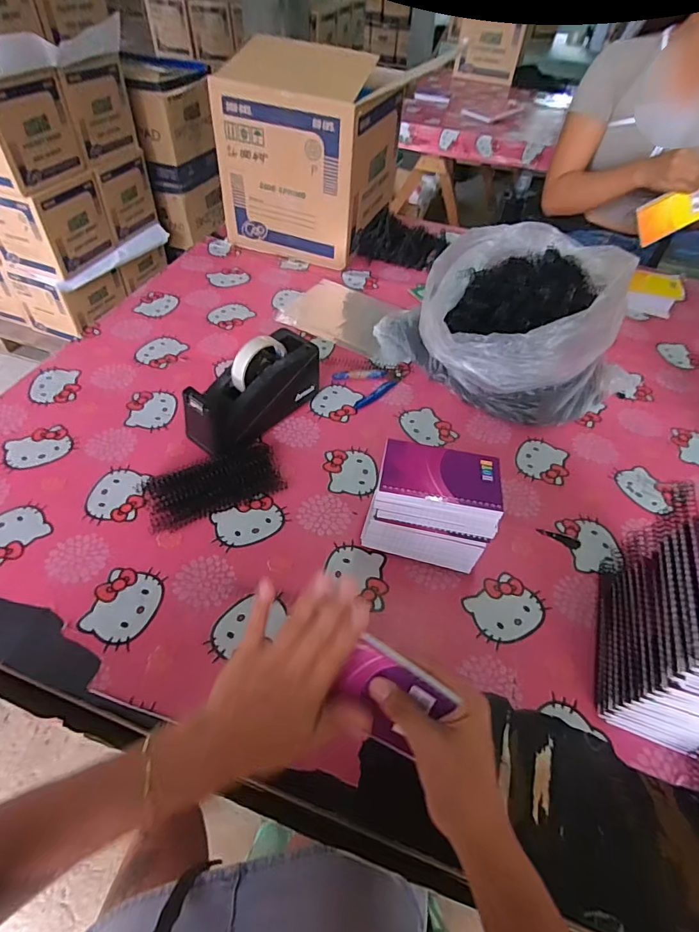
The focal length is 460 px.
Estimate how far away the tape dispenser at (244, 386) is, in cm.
64.0
